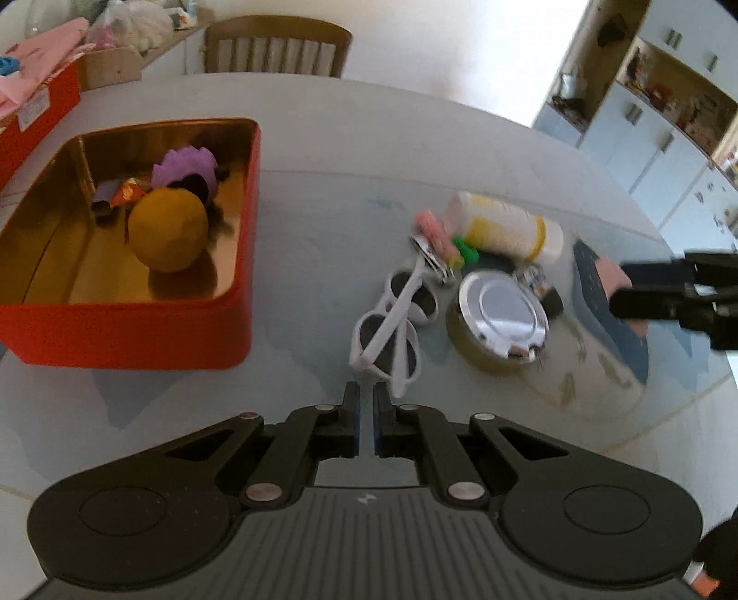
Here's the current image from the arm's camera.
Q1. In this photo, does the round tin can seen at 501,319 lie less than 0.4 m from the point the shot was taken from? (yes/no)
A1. Yes.

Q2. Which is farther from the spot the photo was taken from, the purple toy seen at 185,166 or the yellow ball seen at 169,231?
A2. The purple toy.

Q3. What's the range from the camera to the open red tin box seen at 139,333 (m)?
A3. 0.139 m.

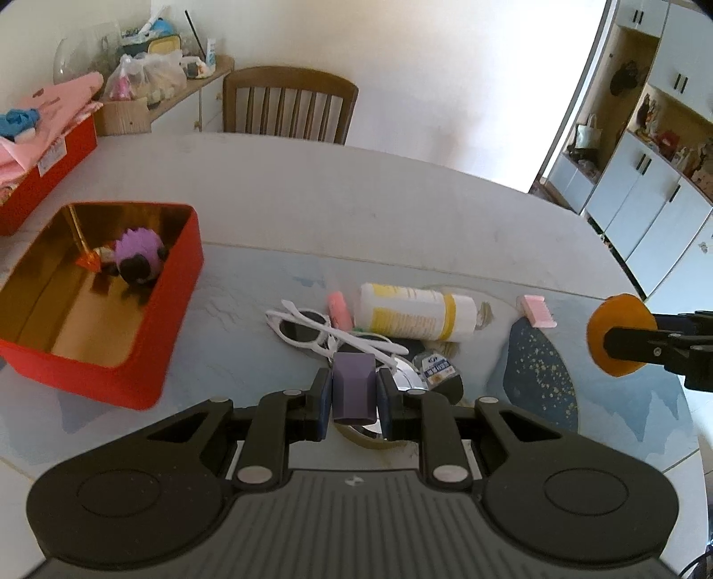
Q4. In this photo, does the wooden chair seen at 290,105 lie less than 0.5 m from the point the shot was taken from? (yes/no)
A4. No.

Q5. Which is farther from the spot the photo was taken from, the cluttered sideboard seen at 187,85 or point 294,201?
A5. The cluttered sideboard seen at 187,85.

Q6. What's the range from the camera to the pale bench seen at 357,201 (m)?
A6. 0.447 m.

